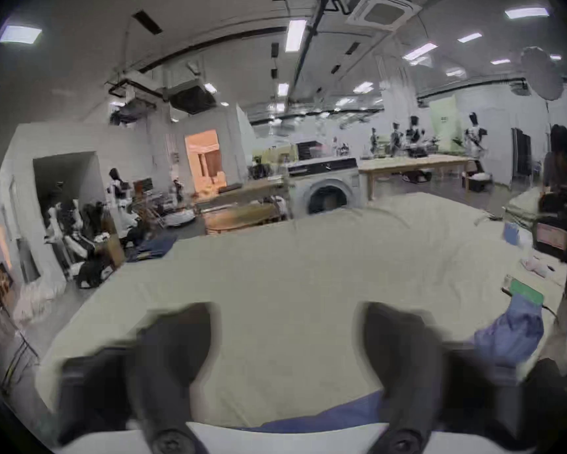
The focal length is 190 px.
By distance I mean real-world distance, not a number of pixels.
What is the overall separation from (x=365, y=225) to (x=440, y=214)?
416mm

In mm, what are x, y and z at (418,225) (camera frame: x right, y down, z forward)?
(578, -2, 670)

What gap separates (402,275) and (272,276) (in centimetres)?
38.8

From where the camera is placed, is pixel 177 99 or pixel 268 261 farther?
pixel 177 99

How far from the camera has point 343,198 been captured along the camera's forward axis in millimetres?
1472

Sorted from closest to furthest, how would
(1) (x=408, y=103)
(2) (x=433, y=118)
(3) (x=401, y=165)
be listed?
(3) (x=401, y=165) < (2) (x=433, y=118) < (1) (x=408, y=103)

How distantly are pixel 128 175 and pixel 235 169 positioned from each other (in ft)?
11.095

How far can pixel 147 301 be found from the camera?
49.6 cm

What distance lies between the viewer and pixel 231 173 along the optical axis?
19.413 ft

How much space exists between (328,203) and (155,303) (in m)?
1.335

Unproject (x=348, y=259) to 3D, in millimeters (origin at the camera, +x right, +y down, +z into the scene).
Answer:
(213, 106, 585)

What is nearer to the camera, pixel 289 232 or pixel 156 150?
pixel 289 232

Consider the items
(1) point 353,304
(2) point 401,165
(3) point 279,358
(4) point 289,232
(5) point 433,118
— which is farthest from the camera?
(5) point 433,118

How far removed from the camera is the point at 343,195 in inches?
57.49

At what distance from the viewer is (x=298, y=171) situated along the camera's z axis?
4.416 ft

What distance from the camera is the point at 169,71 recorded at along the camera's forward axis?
12.938 ft

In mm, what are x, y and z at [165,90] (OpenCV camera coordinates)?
(-3235, -3683, 3546)

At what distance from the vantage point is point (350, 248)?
0.637 meters

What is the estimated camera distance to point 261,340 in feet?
1.169

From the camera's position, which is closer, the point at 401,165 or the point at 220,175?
the point at 401,165

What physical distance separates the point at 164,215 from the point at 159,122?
131.56 inches

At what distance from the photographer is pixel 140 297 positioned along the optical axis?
0.515 meters

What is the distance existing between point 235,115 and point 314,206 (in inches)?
217.53
